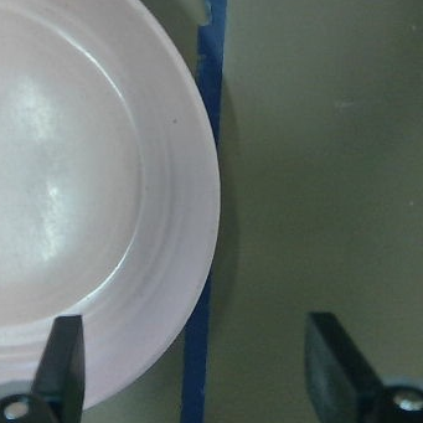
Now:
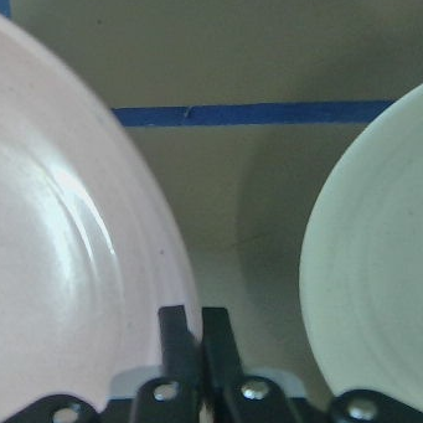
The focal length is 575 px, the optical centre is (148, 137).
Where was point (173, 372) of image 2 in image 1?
on the gripper
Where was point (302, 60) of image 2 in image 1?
out of view
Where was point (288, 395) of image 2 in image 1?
on the gripper
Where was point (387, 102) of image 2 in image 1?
out of view
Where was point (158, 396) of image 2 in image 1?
on the gripper
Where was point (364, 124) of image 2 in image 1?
out of view
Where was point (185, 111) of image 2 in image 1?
out of view
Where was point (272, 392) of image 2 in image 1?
on the gripper
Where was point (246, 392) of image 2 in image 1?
on the gripper
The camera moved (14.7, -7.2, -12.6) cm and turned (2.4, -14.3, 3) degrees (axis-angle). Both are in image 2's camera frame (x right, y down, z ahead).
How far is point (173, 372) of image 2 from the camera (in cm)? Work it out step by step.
In image 1: it moves with the camera, so can't triangulate
Depth by eye ≈ 12.2 cm
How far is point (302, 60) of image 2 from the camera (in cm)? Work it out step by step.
In image 1: out of view, so can't triangulate
Depth by eye ≈ 26.0 cm
